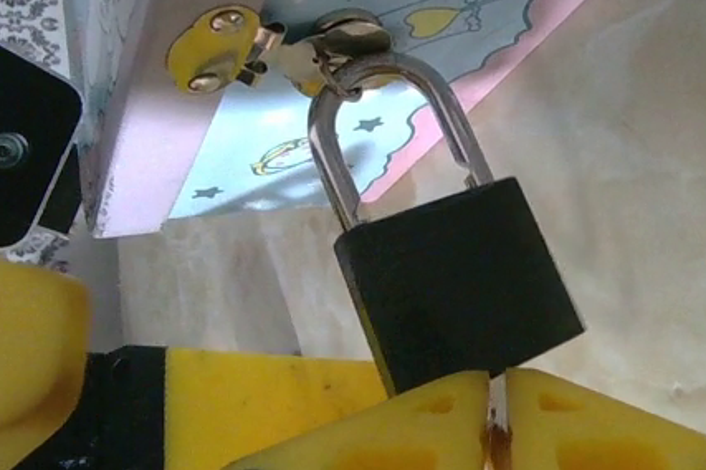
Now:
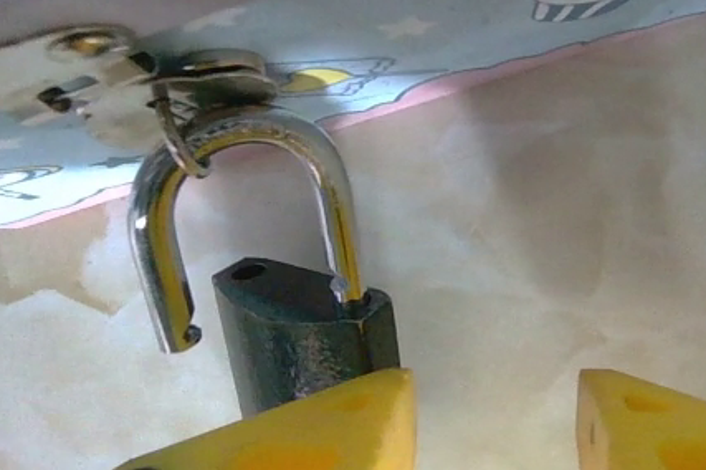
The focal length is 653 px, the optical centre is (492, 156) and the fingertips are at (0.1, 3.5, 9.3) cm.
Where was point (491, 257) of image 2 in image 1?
[639, 141]
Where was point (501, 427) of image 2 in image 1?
[676, 298]
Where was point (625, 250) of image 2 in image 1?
out of view
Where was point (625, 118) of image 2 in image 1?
out of view
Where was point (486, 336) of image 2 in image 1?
[648, 216]
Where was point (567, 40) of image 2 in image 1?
out of view
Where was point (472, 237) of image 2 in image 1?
[622, 127]
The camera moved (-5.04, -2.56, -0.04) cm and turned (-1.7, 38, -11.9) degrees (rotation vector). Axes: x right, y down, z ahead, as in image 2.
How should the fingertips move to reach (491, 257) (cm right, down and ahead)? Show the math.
In image 1: (639, 141)
Lens distortion: small
With the camera's turn undone = (639, 141) rotated by (1.7, -38, 11.9) degrees = (189, 103)
Parallax in x = 189 - 491 = -302 px
Pixels from centre = 189 - 492 = -303 px
Depth = (focal length · move right - pixels from centre · move ahead) / parallax = (653 · (-5.04) - (-303) · (-0.04)) / (-302) = (-3291.12 - 12.12) / (-302) = -3303.24 / (-302) = 10.9 cm
Right of the camera = (x - centre x) · depth / focal length = (491 - 492) · 10.9 / 653 = 0.0 cm
Down from the camera = (y - centre y) · depth / focal length = (257 - 156) · 10.9 / 653 = 1.7 cm
From the fingertips = (right, down, depth) - fingertips = (0.0, 1.7, 10.9) - (0.1, 3.5, 9.3) = (-0.1, -1.8, 1.6) cm
Is that point where the fingertips would close? no
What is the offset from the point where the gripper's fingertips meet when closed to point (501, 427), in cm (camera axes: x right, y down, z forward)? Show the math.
In image 1: (676, 298)
Lens distortion: small
With the camera's turn undone = (676, 298) rotated by (1.7, -38, 11.9) degrees = (194, 273)
Parallax in x = 194 - 501 = -307 px
Pixels from centre = 194 - 492 = -298 px
Depth = (focal length · move right - pixels from centre · move ahead) / parallax = (653 · (-5.04) - (-298) · (-0.04)) / (-307) = (-3291.12 - 11.92) / (-307) = -3303.04 / (-307) = 10.8 cm
Right of the camera = (x - centre x) · depth / focal length = (501 - 492) · 10.8 / 653 = 0.1 cm
Down from the camera = (y - centre y) · depth / focal length = (427 - 156) · 10.8 / 653 = 4.5 cm
From the fingertips = (right, down, depth) - fingertips = (0.1, 4.5, 10.8) - (0.1, 3.5, 9.3) = (0.0, 1.0, 1.5) cm
Is that point where the fingertips would close? maybe
